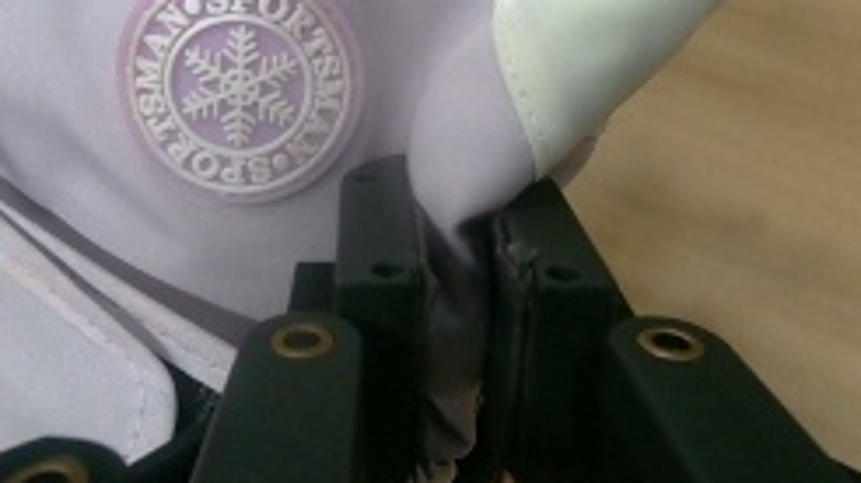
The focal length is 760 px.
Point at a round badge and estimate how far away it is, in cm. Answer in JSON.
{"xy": [236, 82], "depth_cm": 9.5}
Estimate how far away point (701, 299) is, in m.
0.23
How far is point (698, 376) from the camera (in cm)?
6.6
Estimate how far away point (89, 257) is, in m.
0.10
